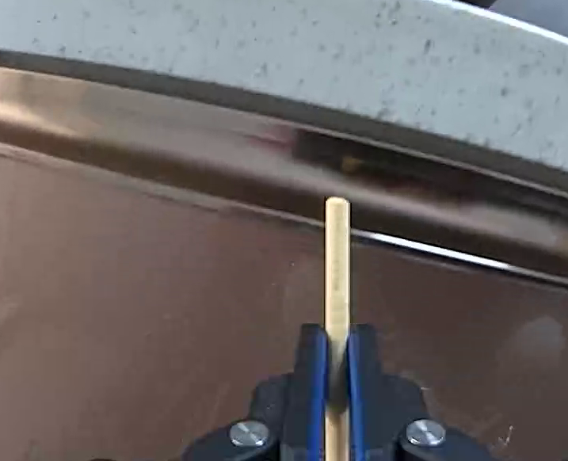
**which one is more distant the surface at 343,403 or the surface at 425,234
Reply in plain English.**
It would be the surface at 425,234.

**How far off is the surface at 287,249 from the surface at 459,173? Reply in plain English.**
6.3 centimetres

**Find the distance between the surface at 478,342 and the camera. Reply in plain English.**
The surface at 478,342 sits about 16.2 centimetres away.

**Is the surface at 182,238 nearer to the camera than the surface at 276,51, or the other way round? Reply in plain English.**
Going with the surface at 276,51.

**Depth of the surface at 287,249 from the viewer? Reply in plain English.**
Estimated at 16.5 centimetres.

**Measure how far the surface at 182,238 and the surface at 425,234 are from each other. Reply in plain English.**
Roughly 8.4 centimetres.

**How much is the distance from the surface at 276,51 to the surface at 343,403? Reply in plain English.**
~10.4 centimetres

